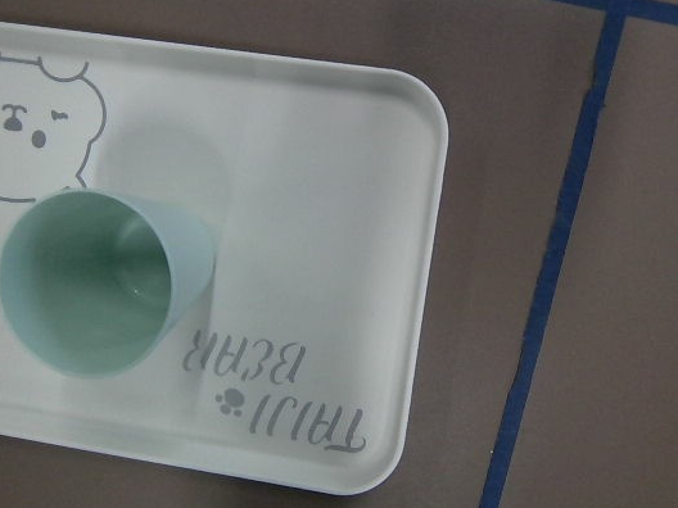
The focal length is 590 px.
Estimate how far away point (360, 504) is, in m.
0.32
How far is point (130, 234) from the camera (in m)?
0.32
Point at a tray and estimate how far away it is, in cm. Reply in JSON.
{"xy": [308, 162], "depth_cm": 31.0}
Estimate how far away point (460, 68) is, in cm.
30.3
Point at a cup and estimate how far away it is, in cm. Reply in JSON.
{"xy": [103, 268], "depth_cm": 30.8}
